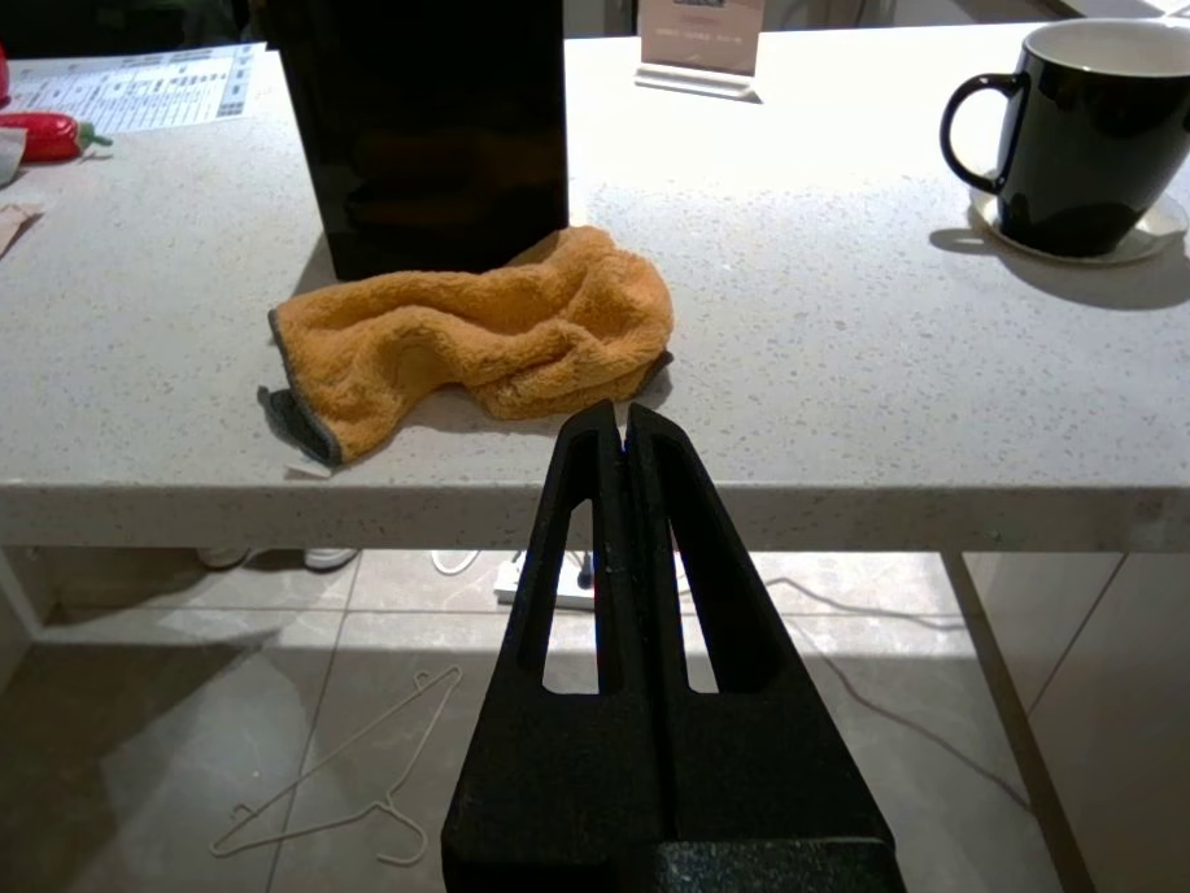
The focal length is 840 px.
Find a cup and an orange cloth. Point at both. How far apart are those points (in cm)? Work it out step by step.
Cup: at (1115, 82), depth ≈ 38.0 cm
Orange cloth: at (544, 329), depth ≈ 35.3 cm
Gap across the image ≈ 28.6 cm
Depth gap = 38.0 − 35.3 = 2.7 cm
Straight-line distance = √(gap across the image² + depth gap²) = √(28.6² + 2.7²) = 28.7 cm
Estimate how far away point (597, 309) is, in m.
0.364
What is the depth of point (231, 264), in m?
0.476
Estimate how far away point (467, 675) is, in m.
1.229
